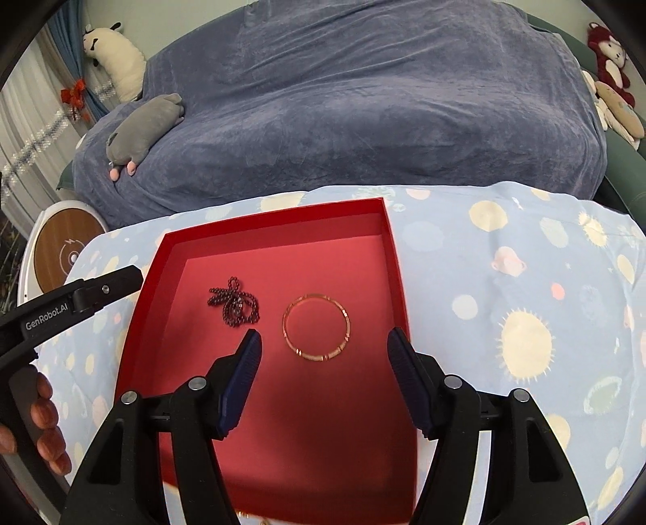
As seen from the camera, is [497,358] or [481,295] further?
[481,295]

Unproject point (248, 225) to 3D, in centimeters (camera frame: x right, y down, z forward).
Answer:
(-7.4, -4.5, 23.5)

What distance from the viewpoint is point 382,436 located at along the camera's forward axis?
0.145 m

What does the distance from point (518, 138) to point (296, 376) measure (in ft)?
2.666

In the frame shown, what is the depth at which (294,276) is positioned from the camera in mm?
236

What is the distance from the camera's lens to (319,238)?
0.249 m

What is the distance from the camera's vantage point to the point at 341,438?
15.0 cm

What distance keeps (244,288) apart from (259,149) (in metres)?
0.550

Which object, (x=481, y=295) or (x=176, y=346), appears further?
(x=176, y=346)

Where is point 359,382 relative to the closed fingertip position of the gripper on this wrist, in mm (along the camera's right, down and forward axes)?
(25, 45, 43)

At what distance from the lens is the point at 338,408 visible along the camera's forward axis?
164mm

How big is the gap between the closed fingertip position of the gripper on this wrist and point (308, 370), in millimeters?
70

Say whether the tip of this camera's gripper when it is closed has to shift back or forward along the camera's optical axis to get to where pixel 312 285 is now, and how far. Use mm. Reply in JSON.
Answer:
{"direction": "forward", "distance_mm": 98}

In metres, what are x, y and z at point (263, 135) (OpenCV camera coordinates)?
(-0.172, -0.385, 0.618)

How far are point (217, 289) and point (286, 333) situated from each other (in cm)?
9.0

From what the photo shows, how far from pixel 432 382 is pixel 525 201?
296 millimetres

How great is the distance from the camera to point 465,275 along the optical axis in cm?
20.3

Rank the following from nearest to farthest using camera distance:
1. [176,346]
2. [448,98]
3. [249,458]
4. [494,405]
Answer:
1. [494,405]
2. [249,458]
3. [176,346]
4. [448,98]

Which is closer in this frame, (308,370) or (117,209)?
(308,370)

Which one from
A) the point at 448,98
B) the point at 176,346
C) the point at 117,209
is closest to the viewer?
the point at 176,346

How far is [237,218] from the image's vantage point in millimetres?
228

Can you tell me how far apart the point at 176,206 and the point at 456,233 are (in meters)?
0.895

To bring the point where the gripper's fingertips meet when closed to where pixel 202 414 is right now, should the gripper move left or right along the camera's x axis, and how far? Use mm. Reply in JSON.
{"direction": "left", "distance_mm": 39}

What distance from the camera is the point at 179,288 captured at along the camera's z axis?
25.6 centimetres

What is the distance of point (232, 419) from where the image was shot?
70 millimetres

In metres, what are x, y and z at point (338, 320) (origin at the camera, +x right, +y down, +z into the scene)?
(0.012, 0.040, 0.204)

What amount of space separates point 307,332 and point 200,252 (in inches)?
6.45
